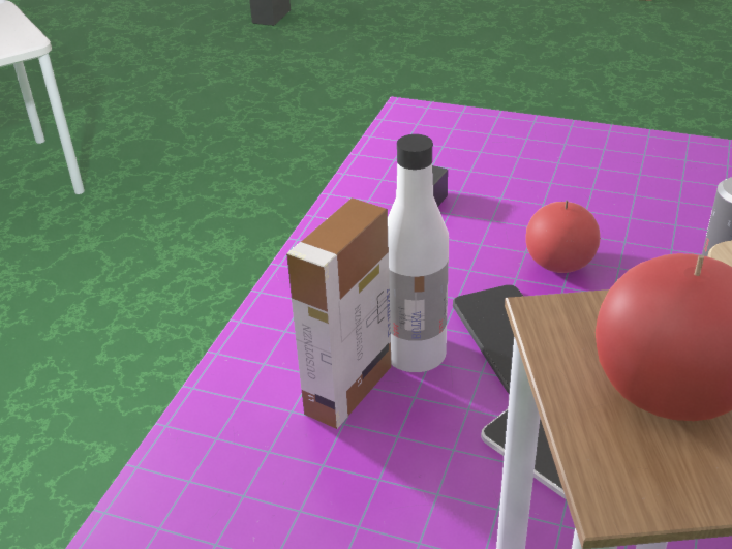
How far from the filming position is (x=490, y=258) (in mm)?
1013

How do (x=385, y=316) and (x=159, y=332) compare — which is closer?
(x=385, y=316)

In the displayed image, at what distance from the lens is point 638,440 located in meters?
0.444

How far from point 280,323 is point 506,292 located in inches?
9.28

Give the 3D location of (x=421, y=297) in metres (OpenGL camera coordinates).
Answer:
(0.049, -0.020, -0.817)

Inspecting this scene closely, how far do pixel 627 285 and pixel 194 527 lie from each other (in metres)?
0.446

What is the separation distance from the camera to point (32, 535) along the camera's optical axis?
172.3 cm

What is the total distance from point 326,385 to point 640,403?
0.392 metres

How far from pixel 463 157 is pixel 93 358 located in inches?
48.98

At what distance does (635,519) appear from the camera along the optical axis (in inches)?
16.02

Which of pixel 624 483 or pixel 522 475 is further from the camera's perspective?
pixel 522 475

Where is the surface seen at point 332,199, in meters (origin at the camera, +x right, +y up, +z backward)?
(-0.041, 0.092, -1.122)

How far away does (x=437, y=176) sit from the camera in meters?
1.079

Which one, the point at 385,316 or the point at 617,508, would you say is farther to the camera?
the point at 385,316

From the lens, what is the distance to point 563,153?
1190mm

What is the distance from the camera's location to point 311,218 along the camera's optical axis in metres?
1.089

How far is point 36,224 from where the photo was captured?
2572mm
